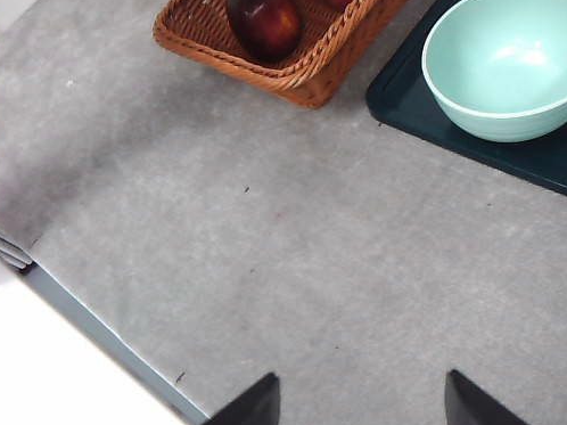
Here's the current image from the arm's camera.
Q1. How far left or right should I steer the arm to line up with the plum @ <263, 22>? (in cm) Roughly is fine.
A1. Approximately 8 centimetres to the left.

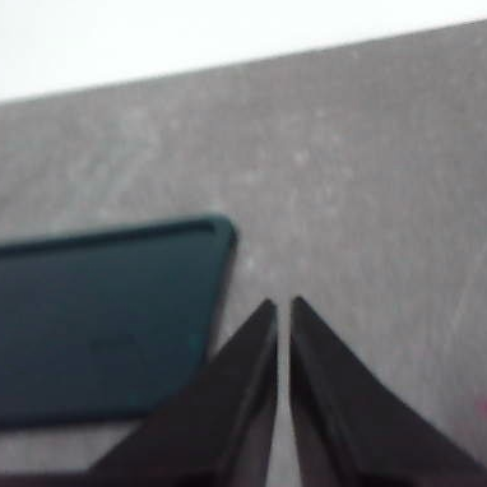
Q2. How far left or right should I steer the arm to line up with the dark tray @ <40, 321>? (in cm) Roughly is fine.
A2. Approximately 15 centimetres to the left.

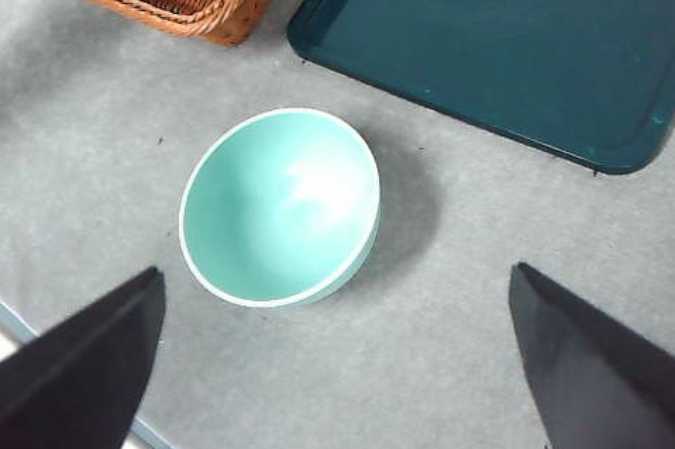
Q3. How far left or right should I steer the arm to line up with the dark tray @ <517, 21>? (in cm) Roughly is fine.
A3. Approximately 12 centimetres to the right.

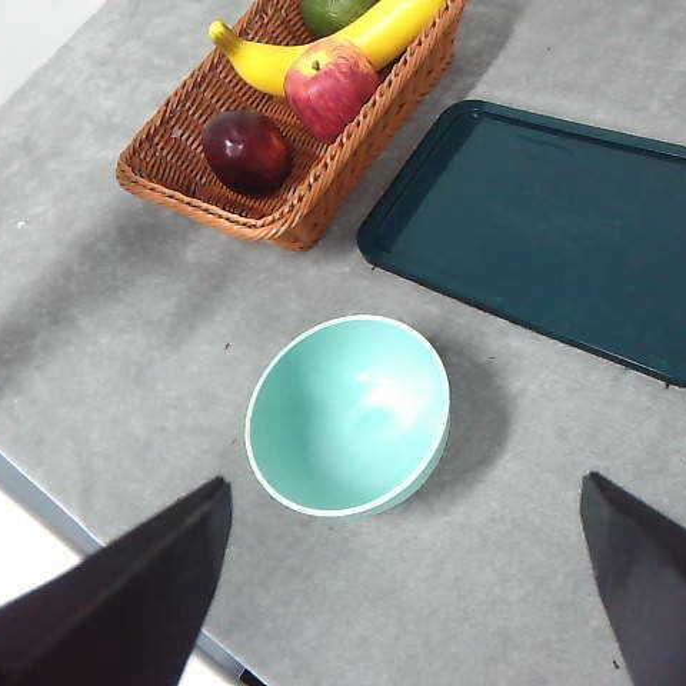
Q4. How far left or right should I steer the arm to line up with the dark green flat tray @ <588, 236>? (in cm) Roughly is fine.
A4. Approximately 12 centimetres to the right.

